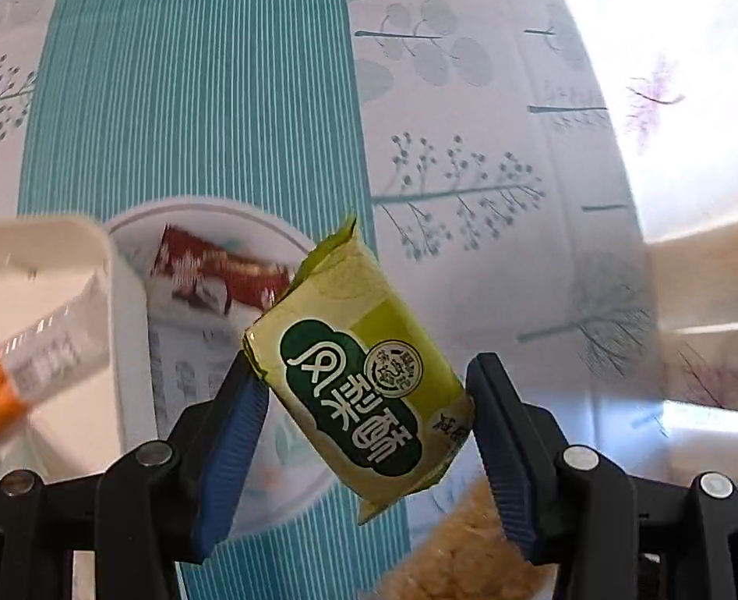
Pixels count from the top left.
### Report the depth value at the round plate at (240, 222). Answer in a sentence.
Seen from the camera, the round plate at (240, 222) lies at a depth of 0.280 metres.

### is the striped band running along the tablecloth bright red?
No, the striped band is teal.

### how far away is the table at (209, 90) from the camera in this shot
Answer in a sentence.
The camera is separated from the table at (209, 90) by 0.283 metres.

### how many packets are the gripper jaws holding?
The jaws are holding one packet.

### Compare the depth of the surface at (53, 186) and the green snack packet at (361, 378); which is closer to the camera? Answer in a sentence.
Between the surface at (53, 186) and the green snack packet at (361, 378), the one closer to the camera is the green snack packet at (361, 378).

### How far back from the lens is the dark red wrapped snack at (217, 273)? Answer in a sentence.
The dark red wrapped snack at (217, 273) sits 0.258 metres from the camera.

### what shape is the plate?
The plate is round.

